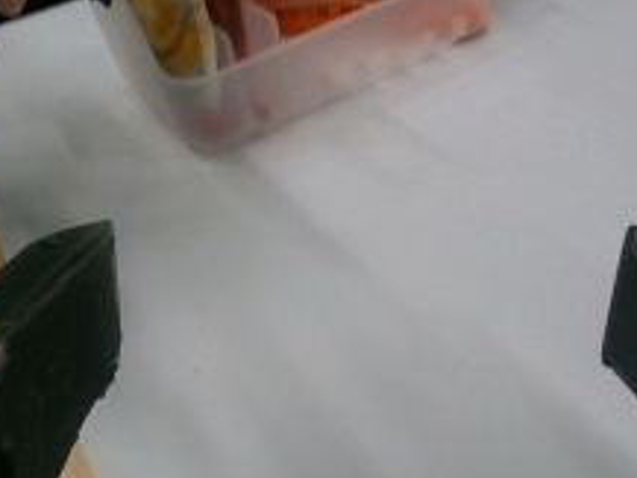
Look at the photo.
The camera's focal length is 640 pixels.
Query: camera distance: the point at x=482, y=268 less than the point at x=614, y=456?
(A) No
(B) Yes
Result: A
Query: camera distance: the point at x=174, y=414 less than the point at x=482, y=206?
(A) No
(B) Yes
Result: B
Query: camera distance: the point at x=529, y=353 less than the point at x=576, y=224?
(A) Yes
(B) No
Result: A
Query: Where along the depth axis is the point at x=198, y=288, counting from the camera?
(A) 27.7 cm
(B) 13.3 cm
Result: A
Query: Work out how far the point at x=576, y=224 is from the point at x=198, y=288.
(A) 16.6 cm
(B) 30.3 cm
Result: A
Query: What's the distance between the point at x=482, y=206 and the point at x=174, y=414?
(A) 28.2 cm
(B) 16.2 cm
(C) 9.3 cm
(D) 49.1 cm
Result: B
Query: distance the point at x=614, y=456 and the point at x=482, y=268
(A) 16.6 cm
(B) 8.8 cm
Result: B
